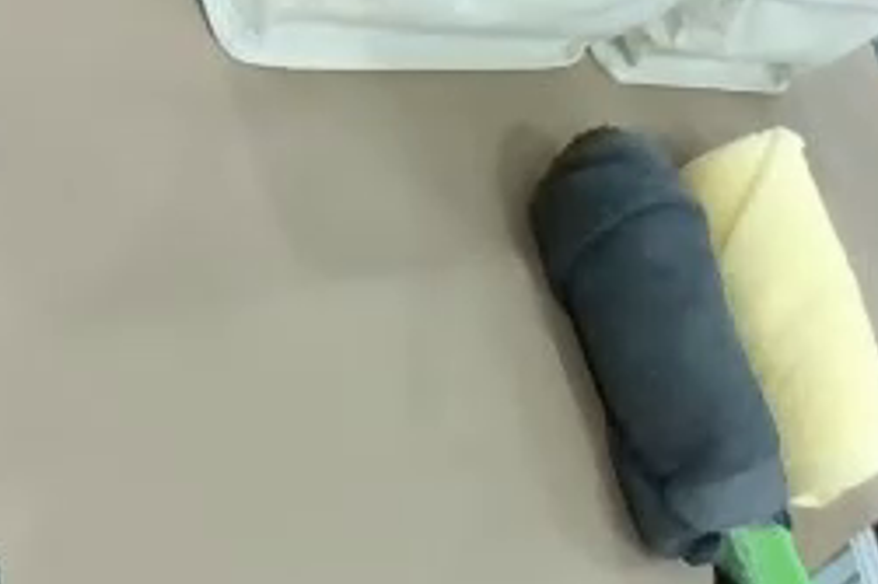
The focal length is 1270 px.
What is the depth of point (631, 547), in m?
0.584
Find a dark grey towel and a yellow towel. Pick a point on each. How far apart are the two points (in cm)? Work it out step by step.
Dark grey towel: at (617, 222), depth ≈ 57.3 cm
Yellow towel: at (788, 281), depth ≈ 69.2 cm
Gap across the image ≈ 13.3 cm
Depth gap = 69.2 - 57.3 = 11.9 cm
Distance = √(gap across the image² + depth gap²) = √(13.3² + 11.9²) = 17.8 cm
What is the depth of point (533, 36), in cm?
62.3
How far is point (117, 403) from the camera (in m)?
0.410
